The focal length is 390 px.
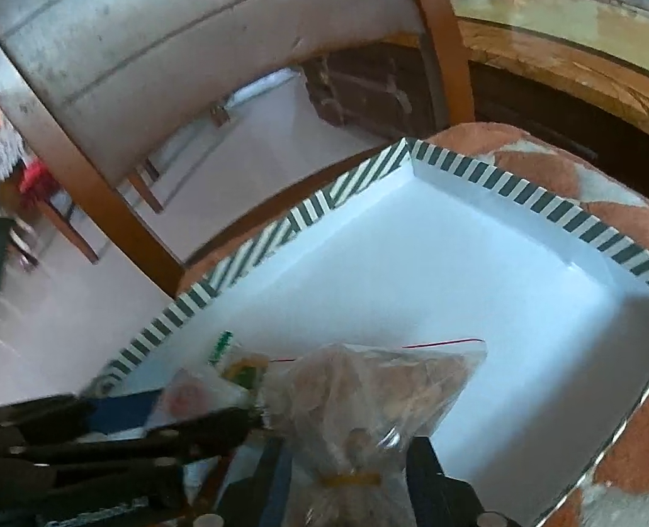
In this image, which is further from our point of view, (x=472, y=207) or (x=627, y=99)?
(x=627, y=99)

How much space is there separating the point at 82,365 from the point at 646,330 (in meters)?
1.429

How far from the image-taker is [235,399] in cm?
16.8

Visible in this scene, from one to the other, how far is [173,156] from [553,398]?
201.1 cm

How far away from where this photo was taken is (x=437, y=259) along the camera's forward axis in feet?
0.770

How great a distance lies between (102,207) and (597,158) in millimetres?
565

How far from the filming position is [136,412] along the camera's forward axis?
17.9 cm

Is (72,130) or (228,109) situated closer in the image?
(72,130)

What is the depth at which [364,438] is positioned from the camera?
10.7cm

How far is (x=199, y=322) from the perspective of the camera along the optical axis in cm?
25.1

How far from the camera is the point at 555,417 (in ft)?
0.479

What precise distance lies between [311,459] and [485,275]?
155 mm

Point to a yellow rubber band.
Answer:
(353, 478)

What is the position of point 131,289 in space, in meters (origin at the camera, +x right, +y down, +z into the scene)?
(-0.666, 0.062, 1.230)

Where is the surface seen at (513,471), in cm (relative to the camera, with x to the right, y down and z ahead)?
(8.3, 8.7, 13.6)

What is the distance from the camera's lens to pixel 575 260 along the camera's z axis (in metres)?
0.193

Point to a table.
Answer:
(622,56)

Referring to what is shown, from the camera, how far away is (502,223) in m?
0.235
